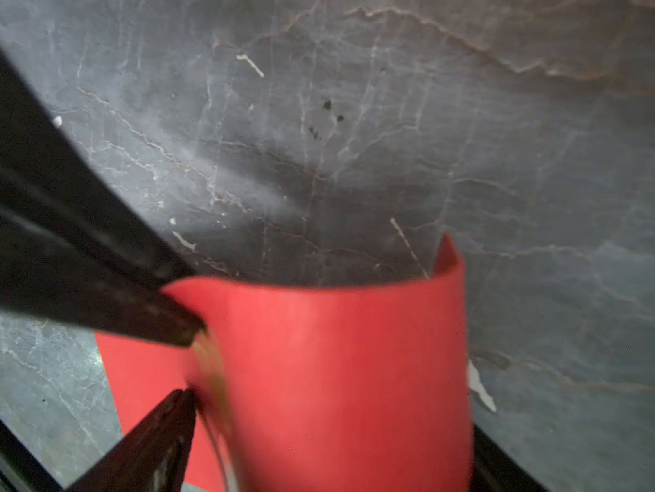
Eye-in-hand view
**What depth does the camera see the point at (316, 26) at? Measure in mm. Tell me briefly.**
The distance between the lens and the point at (316, 26) is 98 mm.

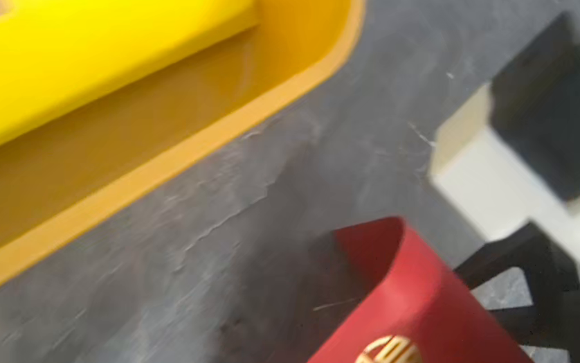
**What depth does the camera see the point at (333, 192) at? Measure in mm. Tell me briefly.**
The distance between the lens and the point at (333, 192) is 227 mm.

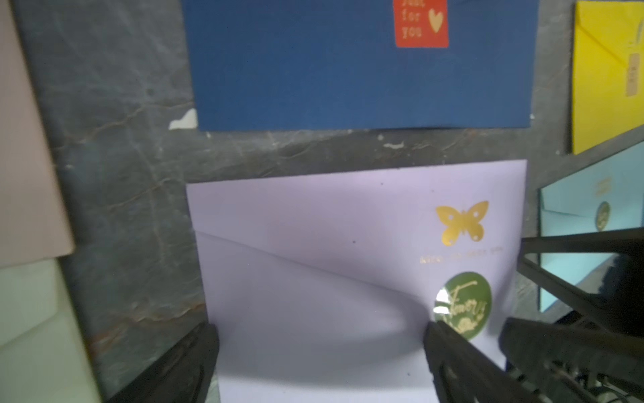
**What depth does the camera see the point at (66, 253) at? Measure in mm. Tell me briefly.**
The distance between the lens and the point at (66, 253) is 74 mm.

